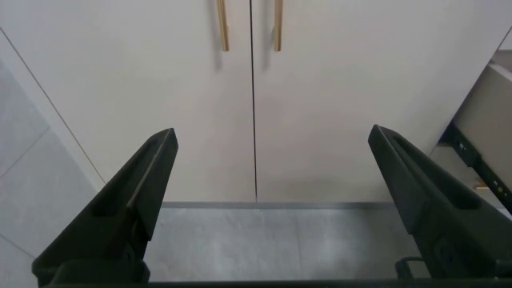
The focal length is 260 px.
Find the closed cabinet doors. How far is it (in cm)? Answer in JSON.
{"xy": [320, 104], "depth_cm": 43.7}
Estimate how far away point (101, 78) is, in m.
0.400
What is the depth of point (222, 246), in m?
0.672
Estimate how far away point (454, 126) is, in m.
0.499
